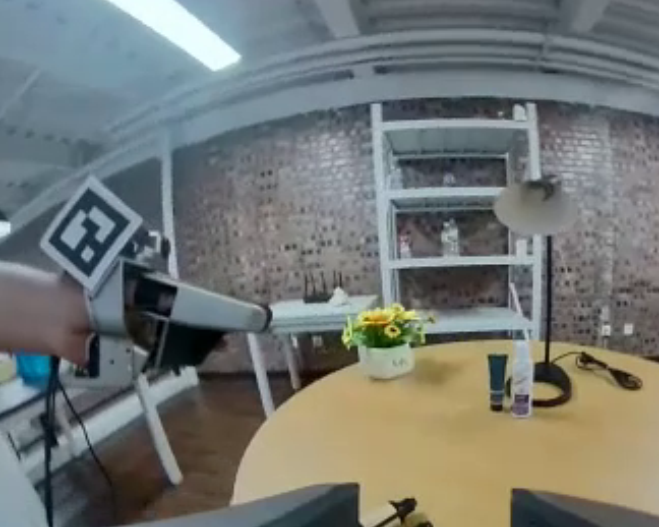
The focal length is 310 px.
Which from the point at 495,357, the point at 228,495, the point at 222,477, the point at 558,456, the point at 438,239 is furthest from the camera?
the point at 438,239

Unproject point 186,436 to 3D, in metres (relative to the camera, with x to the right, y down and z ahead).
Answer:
(-1.140, 1.185, 2.093)

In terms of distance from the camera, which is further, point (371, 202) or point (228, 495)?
point (371, 202)

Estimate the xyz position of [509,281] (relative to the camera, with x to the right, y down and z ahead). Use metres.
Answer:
(1.415, 0.099, 2.170)

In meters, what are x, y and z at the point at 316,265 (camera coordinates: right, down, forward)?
(-0.116, 0.017, 2.800)

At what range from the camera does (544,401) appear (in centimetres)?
43.1

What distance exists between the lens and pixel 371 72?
255.3 centimetres

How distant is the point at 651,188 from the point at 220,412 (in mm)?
4214

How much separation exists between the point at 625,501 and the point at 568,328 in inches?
97.79

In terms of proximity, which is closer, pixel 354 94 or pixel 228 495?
pixel 228 495

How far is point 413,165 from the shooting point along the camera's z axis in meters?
2.485

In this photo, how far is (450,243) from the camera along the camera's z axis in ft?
6.211

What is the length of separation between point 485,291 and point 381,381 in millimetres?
1939

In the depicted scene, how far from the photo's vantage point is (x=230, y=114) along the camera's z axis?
3.031 metres

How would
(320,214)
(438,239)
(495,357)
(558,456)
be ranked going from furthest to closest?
1. (320,214)
2. (438,239)
3. (495,357)
4. (558,456)

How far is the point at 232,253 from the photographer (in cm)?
310.9

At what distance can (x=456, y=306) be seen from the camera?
236.6 cm

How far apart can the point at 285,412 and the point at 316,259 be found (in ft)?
7.225

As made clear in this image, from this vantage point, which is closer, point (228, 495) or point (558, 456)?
point (558, 456)

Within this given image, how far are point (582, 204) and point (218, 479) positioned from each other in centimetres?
328.4

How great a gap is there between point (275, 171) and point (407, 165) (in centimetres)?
118.3

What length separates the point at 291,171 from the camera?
2879 millimetres

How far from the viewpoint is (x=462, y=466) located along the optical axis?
0.336 meters
